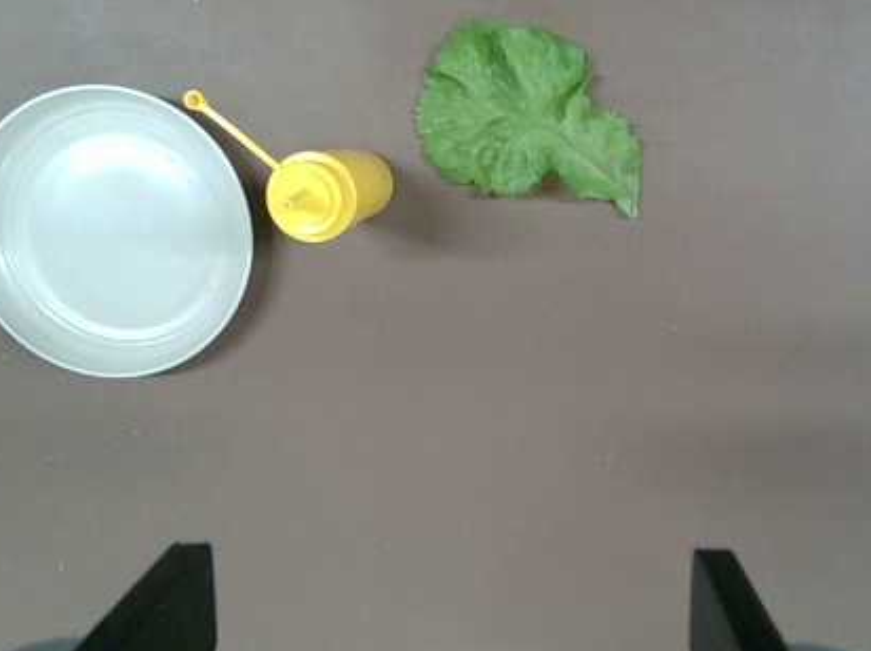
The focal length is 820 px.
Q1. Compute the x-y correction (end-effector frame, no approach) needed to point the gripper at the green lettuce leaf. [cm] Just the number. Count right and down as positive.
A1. [0.9, -11.6]

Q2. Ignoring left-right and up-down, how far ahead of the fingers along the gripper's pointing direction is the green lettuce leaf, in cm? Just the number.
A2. 40.0

